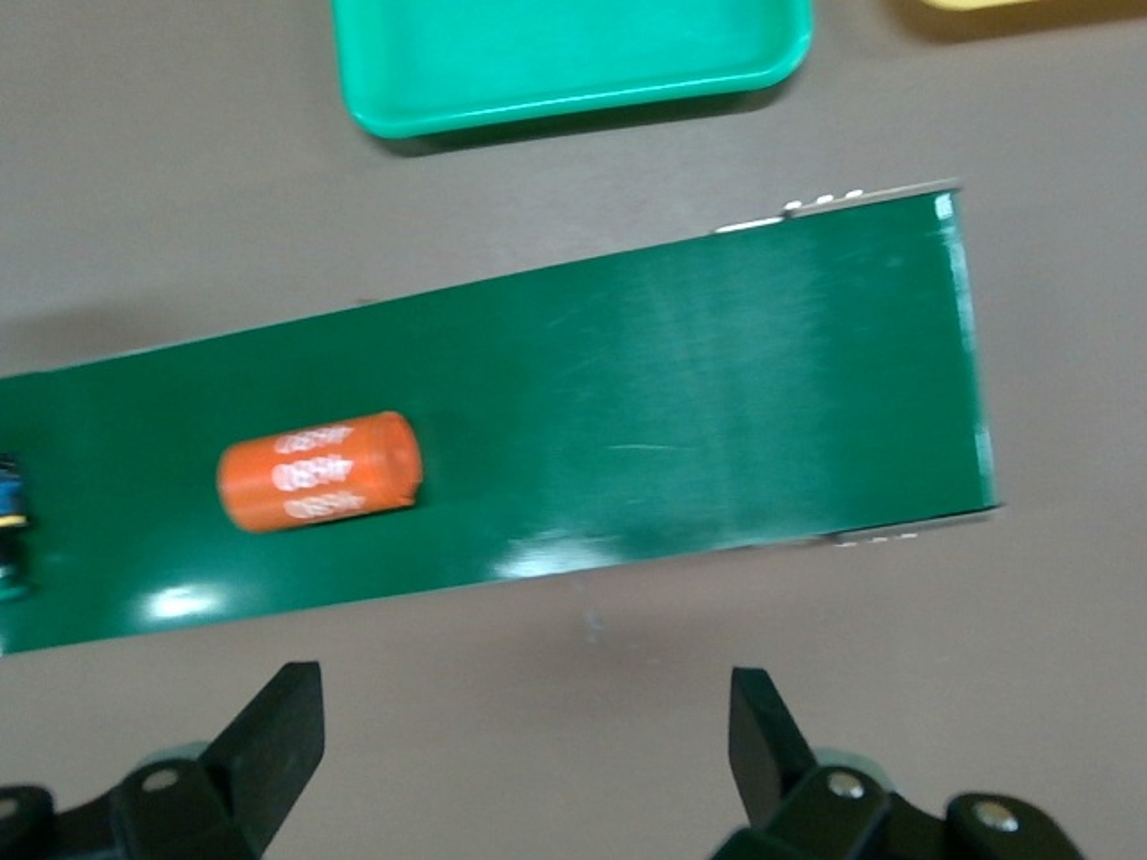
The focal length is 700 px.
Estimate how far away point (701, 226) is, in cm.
39.2
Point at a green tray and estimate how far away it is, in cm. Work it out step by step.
Position in the image: (427, 67)
Edge pixels: (341, 68), (794, 68)
Span in the image = 794 - 341 = 453 px
True span ~ 24.4 cm
Depth = focal length * true span / span in the image = 700 * 24.4 / 453 = 37.7 cm
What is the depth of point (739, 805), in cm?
42.2
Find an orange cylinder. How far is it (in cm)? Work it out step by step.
Position in the image: (355, 466)
Edge pixels: (220, 494), (417, 455)
Span in the image = sqrt((417 - 220)**2 + (494 - 455)**2) = 201 px
True span ~ 9.4 cm
Depth = focal length * true span / span in the image = 700 * 9.4 / 201 = 32.7 cm
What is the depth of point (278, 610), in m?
0.36
